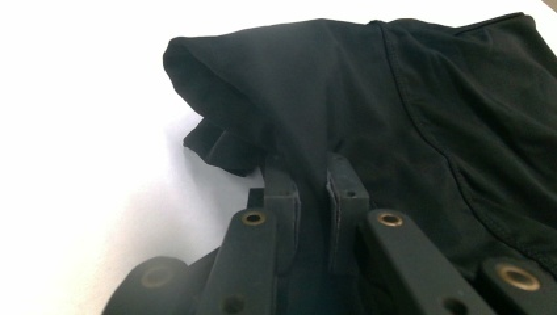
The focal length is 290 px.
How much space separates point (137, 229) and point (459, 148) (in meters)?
0.182

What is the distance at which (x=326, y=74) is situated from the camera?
0.110 m

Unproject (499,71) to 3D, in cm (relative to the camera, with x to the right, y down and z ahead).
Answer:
(14.9, -5.7, 19.0)

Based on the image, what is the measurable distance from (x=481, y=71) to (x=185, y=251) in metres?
0.213

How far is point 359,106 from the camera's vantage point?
13.8cm

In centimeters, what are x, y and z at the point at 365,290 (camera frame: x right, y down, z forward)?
(2.3, 3.5, 7.3)

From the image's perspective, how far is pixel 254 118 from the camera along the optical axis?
97 mm

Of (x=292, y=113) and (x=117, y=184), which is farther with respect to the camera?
(x=117, y=184)

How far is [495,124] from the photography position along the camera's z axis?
0.579ft

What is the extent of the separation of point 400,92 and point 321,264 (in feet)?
0.406

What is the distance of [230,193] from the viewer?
0.493 ft

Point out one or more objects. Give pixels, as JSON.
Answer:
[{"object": "cloth", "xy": [367, 99]}]

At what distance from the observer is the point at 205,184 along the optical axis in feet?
0.495

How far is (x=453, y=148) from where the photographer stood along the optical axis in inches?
6.61

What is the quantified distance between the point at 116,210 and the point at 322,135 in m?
0.108

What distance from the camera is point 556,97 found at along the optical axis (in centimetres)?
19.7

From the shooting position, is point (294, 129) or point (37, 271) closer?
point (294, 129)
